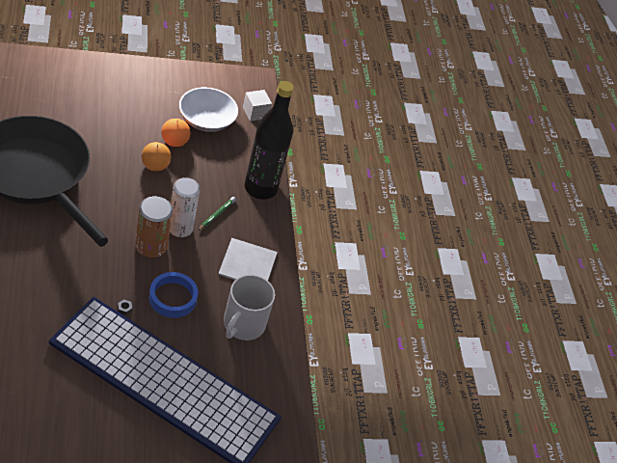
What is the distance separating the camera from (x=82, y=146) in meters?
2.072

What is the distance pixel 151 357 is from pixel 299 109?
6.496 feet

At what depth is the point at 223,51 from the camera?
375.8cm

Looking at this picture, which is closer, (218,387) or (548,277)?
(218,387)

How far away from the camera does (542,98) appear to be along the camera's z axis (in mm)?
3982

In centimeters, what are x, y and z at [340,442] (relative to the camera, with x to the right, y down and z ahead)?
(9.3, 60.4, 275.9)

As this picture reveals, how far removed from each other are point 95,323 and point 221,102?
2.260 ft

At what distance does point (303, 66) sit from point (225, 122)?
5.292 ft

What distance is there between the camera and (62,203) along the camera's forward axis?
76.85 inches

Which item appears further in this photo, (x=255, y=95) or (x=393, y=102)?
(x=393, y=102)

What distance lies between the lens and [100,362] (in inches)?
69.55

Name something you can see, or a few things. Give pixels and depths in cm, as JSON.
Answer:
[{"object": "can", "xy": [153, 227], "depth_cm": 188.7}, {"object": "tile", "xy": [247, 260], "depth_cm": 200.4}]

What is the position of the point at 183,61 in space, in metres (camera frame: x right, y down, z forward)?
(-0.308, -0.419, 2.372)

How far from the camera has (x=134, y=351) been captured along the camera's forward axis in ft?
5.891

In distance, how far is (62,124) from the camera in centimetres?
209.3

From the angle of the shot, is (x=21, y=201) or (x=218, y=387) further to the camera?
(x=21, y=201)

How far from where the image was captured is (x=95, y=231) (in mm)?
1890

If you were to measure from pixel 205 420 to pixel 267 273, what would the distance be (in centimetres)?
37.6
